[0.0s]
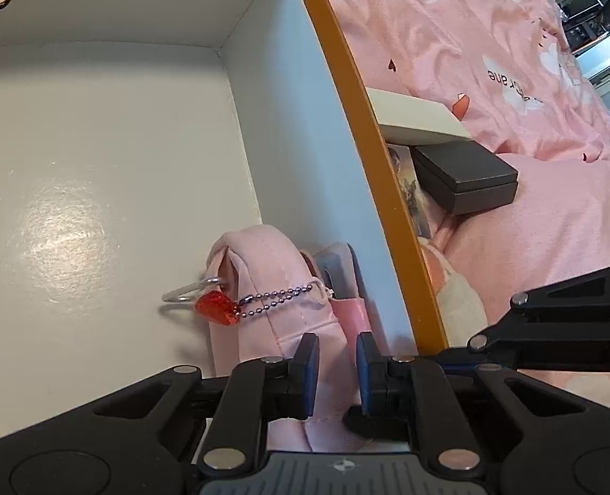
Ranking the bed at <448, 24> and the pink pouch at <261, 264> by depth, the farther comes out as the bed.
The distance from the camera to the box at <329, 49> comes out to 18.5 centimetres.
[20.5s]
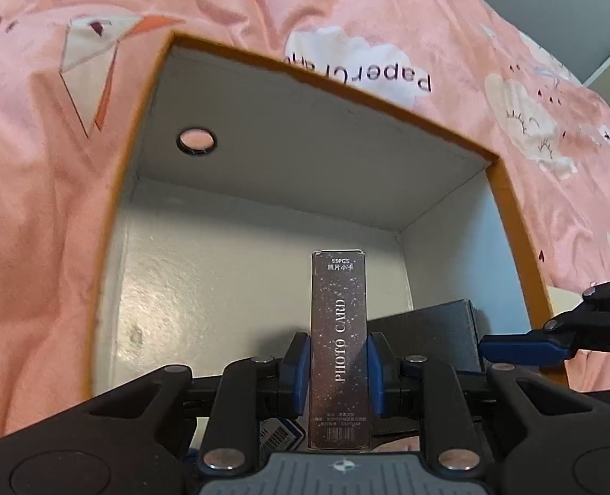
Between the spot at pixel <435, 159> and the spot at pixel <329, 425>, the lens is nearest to the spot at pixel <329, 425>.
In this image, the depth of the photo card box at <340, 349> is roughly 14.8 centimetres.
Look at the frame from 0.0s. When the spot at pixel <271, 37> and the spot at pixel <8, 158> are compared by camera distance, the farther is the spot at pixel <271, 37>.
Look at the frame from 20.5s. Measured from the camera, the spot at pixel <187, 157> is 22.9 centimetres away.
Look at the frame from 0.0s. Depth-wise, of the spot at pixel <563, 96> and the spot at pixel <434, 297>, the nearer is the spot at pixel <434, 297>.
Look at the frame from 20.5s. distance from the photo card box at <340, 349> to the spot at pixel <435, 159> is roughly 14.8 centimetres
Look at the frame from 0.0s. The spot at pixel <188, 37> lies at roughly 25.4 centimetres from the camera.
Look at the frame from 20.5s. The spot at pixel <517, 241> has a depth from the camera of 21.4 centimetres.
